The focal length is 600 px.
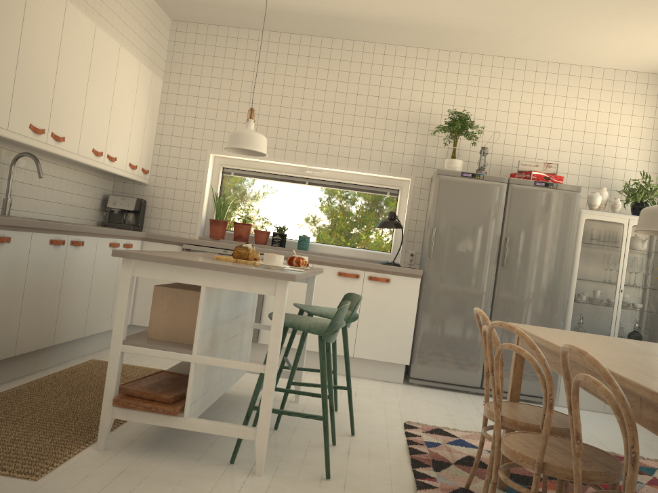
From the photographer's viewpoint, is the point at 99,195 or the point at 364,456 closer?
the point at 364,456

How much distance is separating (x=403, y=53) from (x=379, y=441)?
354cm

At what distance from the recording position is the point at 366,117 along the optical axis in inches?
212

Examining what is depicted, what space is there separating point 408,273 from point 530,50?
218 centimetres

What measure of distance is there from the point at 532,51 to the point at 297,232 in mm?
2587

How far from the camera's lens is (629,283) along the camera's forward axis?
4758 mm

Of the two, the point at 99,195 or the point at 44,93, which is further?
the point at 99,195

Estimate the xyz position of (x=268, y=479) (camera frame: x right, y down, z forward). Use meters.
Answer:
(-0.25, 0.97, 2.51)

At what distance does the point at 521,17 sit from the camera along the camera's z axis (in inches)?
176

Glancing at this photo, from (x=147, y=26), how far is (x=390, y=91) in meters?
2.15

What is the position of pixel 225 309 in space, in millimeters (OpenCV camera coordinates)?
(-519, 313, 3010)

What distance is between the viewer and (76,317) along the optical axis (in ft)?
13.1

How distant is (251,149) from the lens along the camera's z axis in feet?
10.1

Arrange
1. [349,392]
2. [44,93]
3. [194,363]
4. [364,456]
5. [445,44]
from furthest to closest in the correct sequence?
[445,44] → [44,93] → [349,392] → [364,456] → [194,363]

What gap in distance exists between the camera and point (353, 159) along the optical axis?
5.39 meters

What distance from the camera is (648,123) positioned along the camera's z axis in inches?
205

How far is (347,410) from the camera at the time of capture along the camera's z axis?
380cm

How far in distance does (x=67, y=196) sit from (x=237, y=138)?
231 centimetres

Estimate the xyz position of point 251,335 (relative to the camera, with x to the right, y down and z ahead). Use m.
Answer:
(-0.49, 0.57, 3.83)

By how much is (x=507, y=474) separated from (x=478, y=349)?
2094 millimetres

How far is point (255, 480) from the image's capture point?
97.9 inches

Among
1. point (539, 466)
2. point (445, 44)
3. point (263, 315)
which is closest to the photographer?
point (539, 466)

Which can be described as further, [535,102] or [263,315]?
[535,102]
